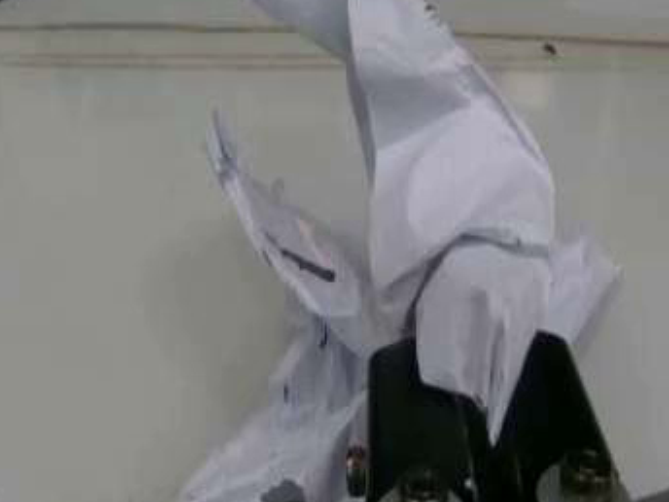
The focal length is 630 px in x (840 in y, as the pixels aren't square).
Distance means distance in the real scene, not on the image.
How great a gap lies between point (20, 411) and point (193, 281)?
0.182ft

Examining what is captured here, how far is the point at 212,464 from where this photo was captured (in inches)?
5.69

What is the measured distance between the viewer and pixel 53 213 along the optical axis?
239mm

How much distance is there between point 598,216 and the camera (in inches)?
7.90

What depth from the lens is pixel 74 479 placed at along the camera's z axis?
15.9 cm

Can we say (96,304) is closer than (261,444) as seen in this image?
No

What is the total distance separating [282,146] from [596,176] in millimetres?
117

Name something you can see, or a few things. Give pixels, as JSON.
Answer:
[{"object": "crumpled white paper", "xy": [432, 215]}]

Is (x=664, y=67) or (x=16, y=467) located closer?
(x=16, y=467)

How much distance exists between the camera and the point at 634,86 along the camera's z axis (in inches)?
9.88

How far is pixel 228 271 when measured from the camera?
0.20 meters

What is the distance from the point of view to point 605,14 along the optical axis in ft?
0.97

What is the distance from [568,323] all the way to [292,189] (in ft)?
0.35

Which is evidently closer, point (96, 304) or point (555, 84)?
point (96, 304)

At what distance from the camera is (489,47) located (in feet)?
0.95

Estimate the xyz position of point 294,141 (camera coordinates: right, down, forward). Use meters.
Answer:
(-0.015, -0.032, 0.253)

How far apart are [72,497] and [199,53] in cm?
19.9

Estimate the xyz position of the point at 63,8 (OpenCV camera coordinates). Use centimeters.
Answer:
(-15.2, -10.2, 38.0)
